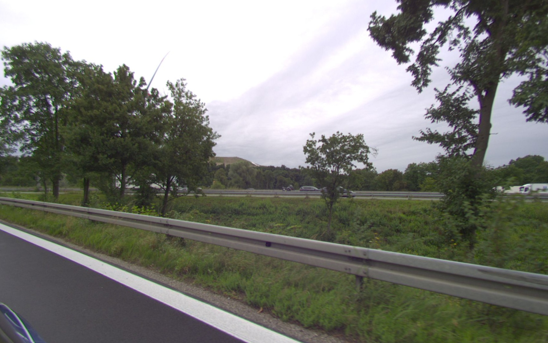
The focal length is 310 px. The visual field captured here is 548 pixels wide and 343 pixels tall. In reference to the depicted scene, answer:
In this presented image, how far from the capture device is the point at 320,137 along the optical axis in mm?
29175

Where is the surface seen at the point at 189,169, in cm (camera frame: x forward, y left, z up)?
(2312, 636, 15)

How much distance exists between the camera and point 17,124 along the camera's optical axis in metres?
23.8

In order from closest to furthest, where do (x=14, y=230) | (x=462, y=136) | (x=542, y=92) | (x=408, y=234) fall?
1. (x=542, y=92)
2. (x=462, y=136)
3. (x=14, y=230)
4. (x=408, y=234)

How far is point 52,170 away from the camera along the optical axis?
77.8 feet

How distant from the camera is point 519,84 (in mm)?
6692

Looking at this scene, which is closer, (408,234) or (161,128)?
(161,128)

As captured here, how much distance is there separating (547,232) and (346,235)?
95.1 ft

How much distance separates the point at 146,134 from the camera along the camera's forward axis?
16.9m

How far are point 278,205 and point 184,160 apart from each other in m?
19.1

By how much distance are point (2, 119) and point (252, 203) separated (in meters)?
25.5

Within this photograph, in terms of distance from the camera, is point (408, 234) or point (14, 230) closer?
point (14, 230)

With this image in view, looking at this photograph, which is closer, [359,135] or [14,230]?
[14,230]

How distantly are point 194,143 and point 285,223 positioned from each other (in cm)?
1514

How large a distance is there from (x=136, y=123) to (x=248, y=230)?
782 inches

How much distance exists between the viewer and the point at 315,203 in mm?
35497

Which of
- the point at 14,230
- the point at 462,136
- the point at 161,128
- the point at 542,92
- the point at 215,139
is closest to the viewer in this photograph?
the point at 542,92

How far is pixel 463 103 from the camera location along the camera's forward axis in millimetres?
8804

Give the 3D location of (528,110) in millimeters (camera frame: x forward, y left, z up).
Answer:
(7148, -5790, 1347)

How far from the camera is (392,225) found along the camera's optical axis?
31171mm

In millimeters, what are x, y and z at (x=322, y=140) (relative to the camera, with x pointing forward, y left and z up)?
(28776, -4508, 2747)

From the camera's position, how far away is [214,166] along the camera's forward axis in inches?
991

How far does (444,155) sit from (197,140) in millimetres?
16882
